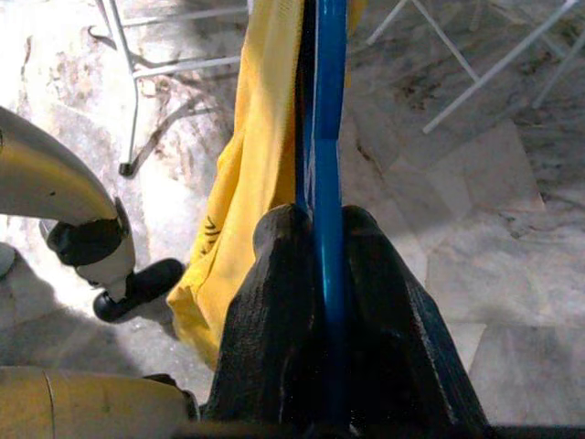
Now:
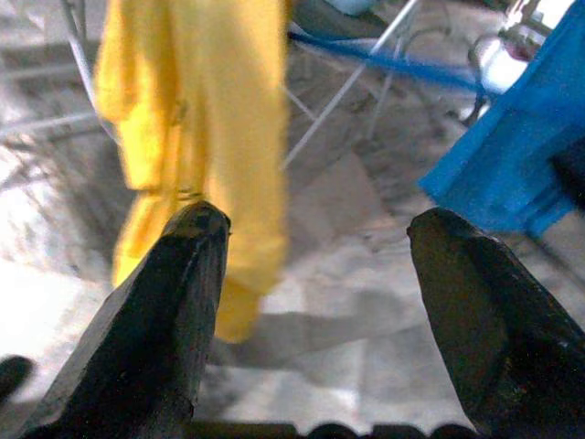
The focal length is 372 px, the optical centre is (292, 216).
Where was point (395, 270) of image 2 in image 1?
[536, 260]
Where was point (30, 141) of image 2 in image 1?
[199, 78]
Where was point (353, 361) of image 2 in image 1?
[467, 343]
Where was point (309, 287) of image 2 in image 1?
[433, 258]
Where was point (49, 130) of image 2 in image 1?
[214, 69]
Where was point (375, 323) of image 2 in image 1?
[500, 311]
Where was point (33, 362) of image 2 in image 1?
[184, 266]
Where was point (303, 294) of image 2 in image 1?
[425, 263]
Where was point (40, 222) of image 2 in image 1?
[199, 151]
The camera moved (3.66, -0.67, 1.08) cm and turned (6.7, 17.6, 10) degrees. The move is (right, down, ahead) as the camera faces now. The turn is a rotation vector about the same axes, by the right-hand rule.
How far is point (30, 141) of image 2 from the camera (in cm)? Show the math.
Match in image 1: (199, 78)
Lens distortion: small
Without the rotation = (199, 78) rotated by (-6.7, -17.6, -10) degrees = (47, 140)
Parallax in x = 47 - 30 = 17 px
Pixels from centre = 47 - 292 = -245 px
Depth = (focal length * move right - pixels from centre * move ahead) / parallax = (372 * 3.66 - (-245) * 1.08) / 17 = (1361.52 - (-264.6)) / 17 = 1626.12 / 17 = 95.7 cm
